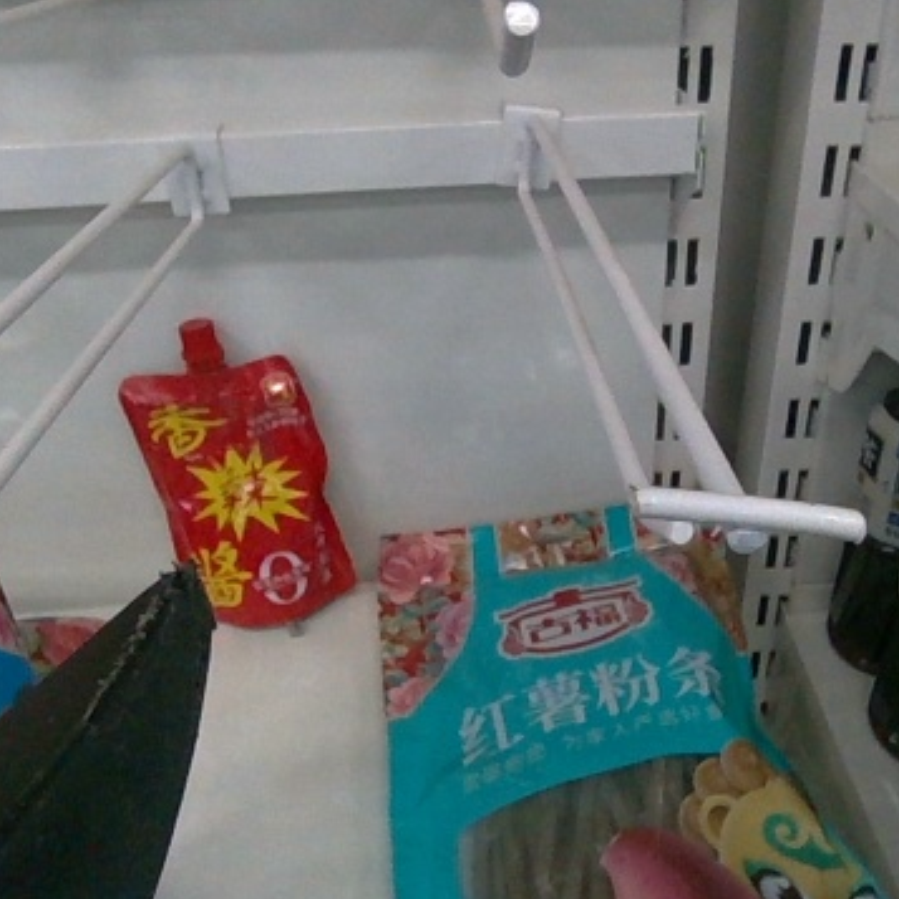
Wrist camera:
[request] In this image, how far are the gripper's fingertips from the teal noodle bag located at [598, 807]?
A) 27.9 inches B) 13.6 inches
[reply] B) 13.6 inches
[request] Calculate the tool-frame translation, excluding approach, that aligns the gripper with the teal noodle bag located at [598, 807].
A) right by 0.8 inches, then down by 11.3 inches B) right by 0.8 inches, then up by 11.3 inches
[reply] A) right by 0.8 inches, then down by 11.3 inches
